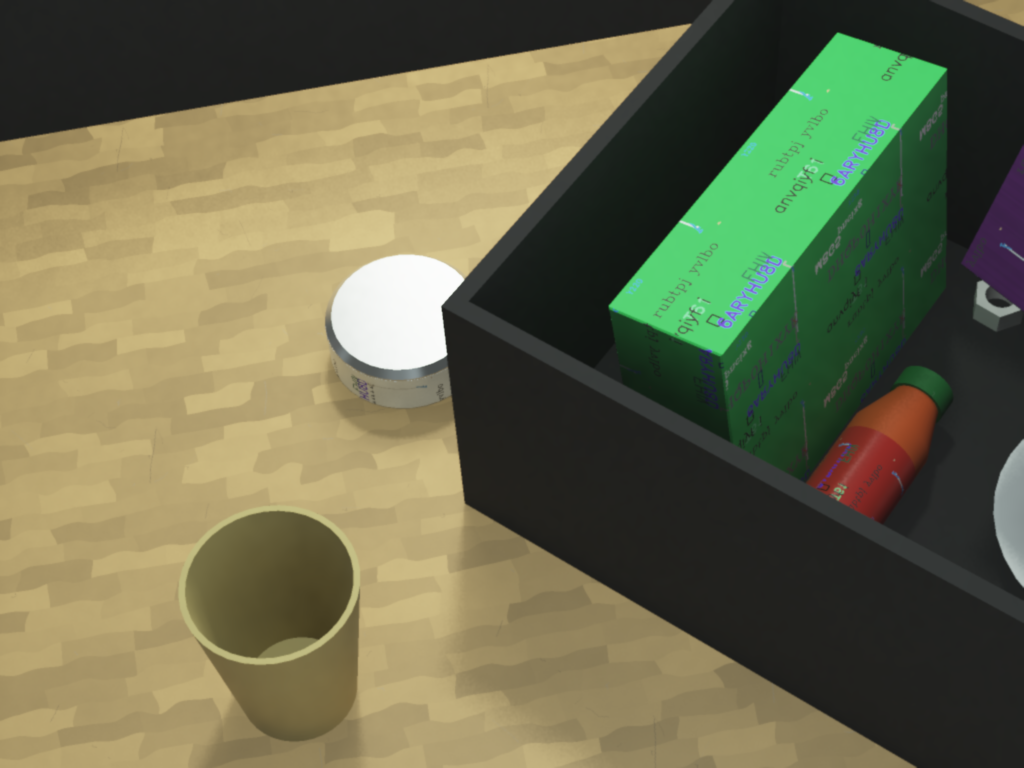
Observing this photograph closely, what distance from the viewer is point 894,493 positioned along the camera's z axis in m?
1.036

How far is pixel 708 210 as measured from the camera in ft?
3.214

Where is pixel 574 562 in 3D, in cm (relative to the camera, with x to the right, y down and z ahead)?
(3.2, 9.1, 105.4)

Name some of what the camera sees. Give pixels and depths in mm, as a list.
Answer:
- cup (278,610): 1019 mm
- can (393,330): 1107 mm

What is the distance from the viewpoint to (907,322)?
110.7 centimetres

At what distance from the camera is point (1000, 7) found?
1273 millimetres

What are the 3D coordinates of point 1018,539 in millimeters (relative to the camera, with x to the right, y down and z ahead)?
(253, 78, 1035)

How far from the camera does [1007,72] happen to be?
1045 millimetres

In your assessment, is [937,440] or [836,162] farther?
[937,440]

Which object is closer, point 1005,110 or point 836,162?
point 836,162

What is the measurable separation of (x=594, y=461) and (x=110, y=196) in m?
0.402

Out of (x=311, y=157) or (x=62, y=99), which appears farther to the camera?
(x=62, y=99)

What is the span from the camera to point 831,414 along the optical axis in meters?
1.065

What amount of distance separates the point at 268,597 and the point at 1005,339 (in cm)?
42.3

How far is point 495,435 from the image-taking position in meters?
1.005

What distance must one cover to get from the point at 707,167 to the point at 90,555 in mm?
389

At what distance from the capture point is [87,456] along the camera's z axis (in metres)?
1.112

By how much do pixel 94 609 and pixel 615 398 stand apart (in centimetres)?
31.6
